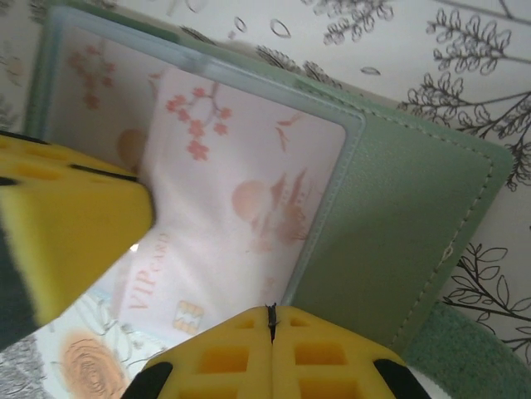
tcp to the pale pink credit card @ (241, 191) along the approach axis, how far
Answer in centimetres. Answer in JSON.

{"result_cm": 2.0}

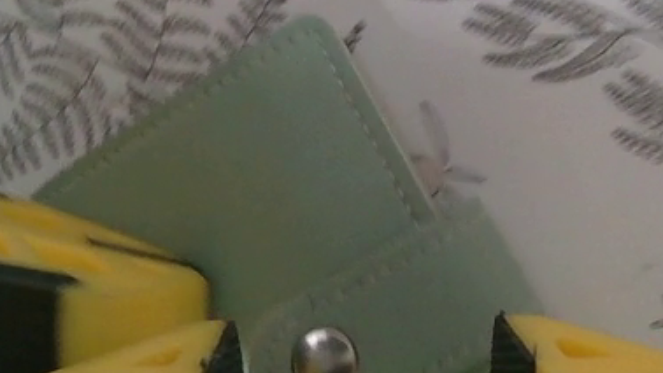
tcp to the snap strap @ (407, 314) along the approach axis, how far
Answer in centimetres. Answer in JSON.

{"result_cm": 1.2}

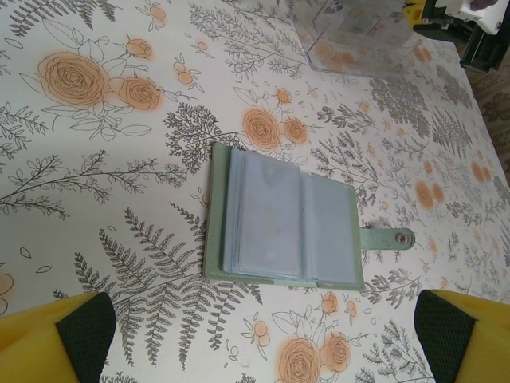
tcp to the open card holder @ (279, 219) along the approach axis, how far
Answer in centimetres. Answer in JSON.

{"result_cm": 14.3}

